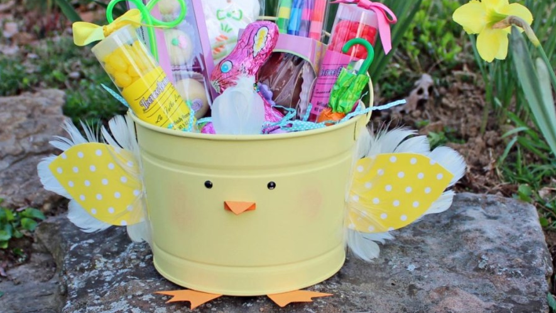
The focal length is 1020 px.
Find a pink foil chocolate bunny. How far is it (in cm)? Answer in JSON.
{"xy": [247, 63], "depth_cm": 103.2}
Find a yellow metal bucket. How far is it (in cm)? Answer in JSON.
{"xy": [238, 183], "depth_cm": 95.6}
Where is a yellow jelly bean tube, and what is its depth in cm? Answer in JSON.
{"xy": [141, 80], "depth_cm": 97.5}
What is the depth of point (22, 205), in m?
1.280
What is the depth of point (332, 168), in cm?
98.3
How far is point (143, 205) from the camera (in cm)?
105.9
